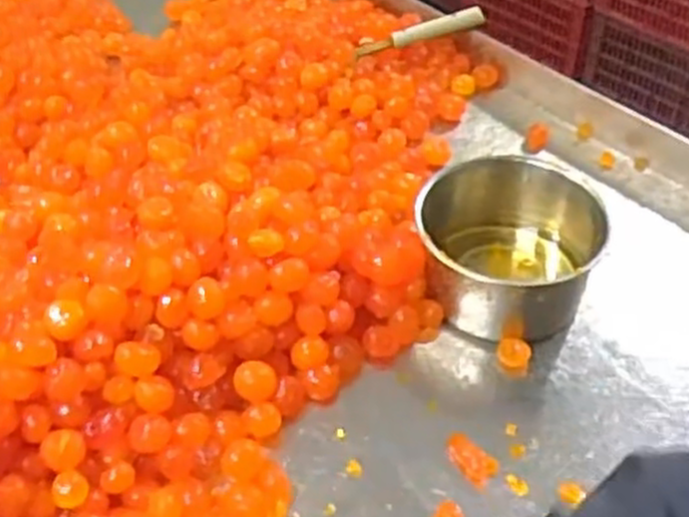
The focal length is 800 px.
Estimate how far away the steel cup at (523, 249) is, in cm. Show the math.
Edge pixels: (416, 230), (609, 230)
Actual span ≈ 16.5 cm
Apparent span = 609 - 416 = 193 px
Distance from the camera = focal length * actual span / apparent span = 800 * 16.5 / 193 = 68.4 cm
